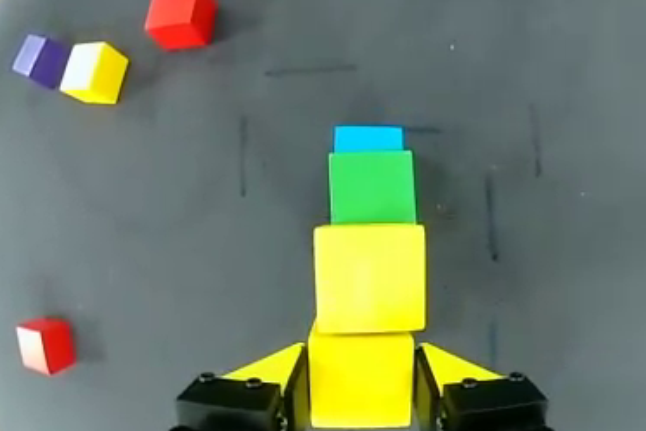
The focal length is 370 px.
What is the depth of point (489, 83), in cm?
19.2
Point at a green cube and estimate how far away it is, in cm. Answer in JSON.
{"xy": [373, 180], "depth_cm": 12.8}
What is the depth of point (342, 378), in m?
0.098
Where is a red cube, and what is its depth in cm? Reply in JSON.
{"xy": [184, 7], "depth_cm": 15.4}
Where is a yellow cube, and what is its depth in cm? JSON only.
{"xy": [369, 267], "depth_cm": 9.8}
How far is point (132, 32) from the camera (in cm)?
17.9
